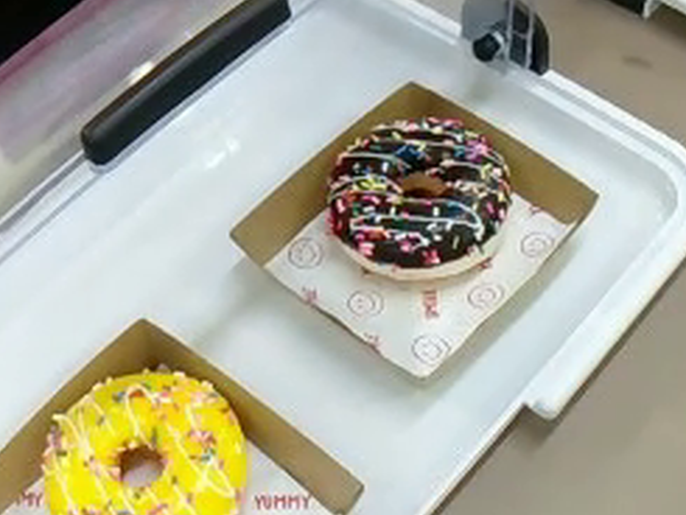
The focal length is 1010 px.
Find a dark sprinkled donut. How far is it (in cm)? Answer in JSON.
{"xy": [418, 191], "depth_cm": 49.8}
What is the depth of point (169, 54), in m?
0.332
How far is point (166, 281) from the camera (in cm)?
51.9
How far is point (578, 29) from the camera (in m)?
0.614
